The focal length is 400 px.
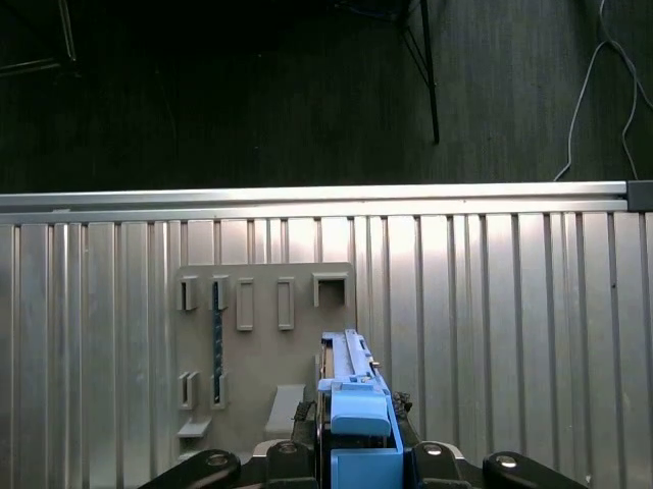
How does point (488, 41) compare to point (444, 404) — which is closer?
point (444, 404)

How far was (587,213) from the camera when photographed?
483 millimetres

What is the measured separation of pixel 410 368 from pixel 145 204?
367 millimetres

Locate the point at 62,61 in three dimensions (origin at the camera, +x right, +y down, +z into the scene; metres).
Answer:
(-0.736, -0.523, 1.114)

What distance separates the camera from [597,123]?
1267mm

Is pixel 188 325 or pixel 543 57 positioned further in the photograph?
pixel 543 57

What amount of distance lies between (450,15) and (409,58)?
0.640ft

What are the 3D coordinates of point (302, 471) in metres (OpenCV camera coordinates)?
(-0.006, 0.054, 0.097)

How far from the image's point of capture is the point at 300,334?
46.2cm

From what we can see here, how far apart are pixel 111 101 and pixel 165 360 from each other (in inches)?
43.88

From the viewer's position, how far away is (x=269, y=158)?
4.110 feet

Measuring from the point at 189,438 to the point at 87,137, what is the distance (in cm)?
116.9

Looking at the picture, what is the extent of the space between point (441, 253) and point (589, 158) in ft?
3.564

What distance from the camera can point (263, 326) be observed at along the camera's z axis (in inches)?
18.12

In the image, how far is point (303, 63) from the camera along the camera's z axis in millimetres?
1267

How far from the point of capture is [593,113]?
4.161 feet

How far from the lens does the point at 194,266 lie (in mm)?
466

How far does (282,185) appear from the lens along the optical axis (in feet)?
4.104

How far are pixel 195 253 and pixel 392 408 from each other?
0.385m

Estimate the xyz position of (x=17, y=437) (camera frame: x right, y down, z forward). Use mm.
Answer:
(-358, 219, 464)

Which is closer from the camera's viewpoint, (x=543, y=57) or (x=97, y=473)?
(x=97, y=473)
